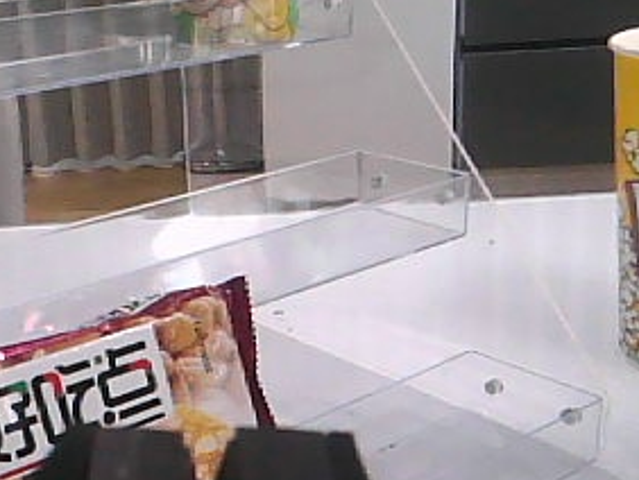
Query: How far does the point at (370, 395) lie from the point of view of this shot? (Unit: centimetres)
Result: About 60.9 cm
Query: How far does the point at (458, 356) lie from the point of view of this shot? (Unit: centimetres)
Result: About 65.6 cm
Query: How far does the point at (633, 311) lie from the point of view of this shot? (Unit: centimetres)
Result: About 63.4 cm
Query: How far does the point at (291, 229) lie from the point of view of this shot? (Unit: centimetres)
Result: About 49.0 cm
